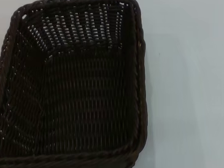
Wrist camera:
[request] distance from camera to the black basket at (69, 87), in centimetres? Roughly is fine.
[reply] Approximately 58 centimetres.
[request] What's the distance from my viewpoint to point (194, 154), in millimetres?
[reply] I'd estimate 500 millimetres.
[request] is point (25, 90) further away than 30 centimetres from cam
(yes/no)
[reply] yes
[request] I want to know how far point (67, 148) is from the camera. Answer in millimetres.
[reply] The depth is 519 millimetres.
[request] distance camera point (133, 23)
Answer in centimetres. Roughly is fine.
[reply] 54 centimetres.
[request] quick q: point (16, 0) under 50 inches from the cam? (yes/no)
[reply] yes
